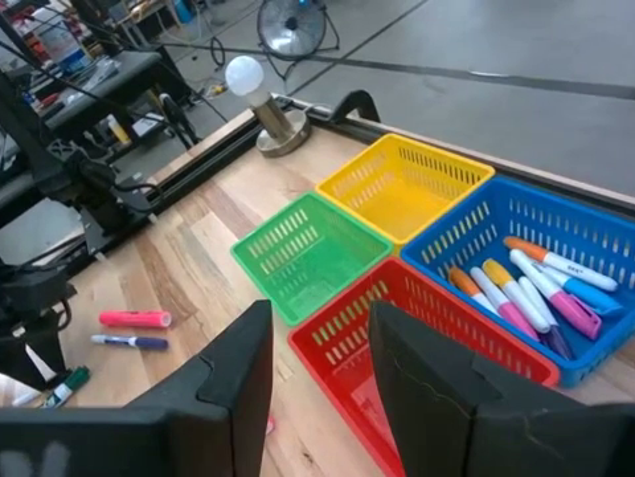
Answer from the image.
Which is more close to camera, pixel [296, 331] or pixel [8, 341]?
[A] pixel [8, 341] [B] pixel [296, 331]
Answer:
B
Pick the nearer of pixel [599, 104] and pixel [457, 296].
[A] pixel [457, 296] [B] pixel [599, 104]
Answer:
A
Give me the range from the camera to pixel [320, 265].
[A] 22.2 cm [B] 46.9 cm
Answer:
B
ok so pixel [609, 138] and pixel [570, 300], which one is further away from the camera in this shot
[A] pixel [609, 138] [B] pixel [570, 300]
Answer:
A
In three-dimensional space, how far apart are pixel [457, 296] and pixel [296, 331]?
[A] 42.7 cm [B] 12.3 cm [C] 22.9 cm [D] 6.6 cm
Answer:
B
